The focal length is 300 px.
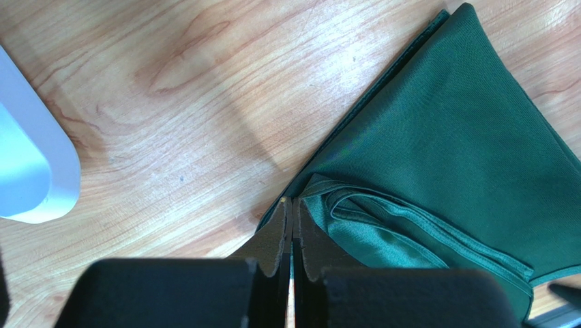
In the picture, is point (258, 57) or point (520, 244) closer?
point (258, 57)

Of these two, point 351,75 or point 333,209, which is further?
point 333,209

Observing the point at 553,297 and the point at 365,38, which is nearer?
the point at 365,38

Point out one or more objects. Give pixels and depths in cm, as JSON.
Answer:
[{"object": "white arm link", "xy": [28, 171], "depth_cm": 12.3}]

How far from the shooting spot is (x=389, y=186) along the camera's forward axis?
184 mm

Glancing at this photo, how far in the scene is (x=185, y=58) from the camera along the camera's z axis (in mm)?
131

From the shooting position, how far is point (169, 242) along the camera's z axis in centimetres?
18.1

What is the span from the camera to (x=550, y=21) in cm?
14.9

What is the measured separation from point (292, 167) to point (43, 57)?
0.402 feet

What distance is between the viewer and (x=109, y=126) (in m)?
0.141

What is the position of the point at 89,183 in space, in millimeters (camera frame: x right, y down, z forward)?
(-108, 9, 153)

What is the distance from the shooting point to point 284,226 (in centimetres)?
10.2

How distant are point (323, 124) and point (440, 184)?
9.3 cm

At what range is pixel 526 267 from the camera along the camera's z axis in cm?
24.7

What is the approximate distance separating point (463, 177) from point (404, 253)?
0.067 metres

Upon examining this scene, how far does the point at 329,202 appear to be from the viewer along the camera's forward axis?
0.177 metres

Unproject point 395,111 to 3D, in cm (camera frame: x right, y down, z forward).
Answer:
(5.3, -3.0, 15.6)

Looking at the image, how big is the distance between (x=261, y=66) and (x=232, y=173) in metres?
0.060
